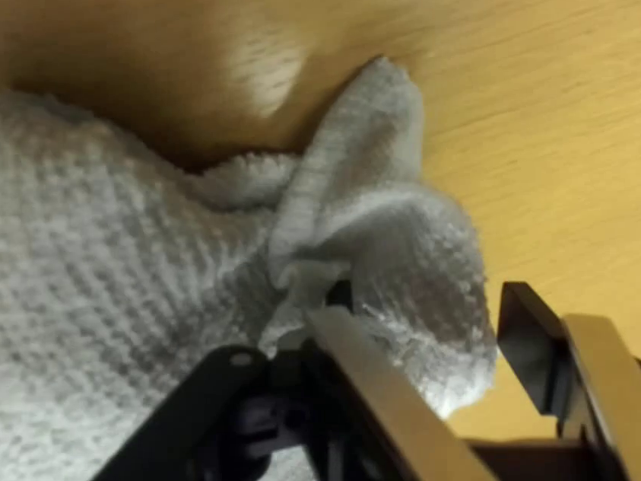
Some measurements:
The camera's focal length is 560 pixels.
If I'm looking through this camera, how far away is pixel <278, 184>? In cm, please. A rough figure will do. around 16 centimeters
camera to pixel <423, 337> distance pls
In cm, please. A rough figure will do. around 14 centimeters
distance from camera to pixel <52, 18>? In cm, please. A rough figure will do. around 12 centimeters
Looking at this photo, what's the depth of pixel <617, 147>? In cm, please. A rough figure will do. around 21 centimeters
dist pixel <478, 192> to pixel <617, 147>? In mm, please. around 58 millimeters
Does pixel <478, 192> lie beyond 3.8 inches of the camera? yep
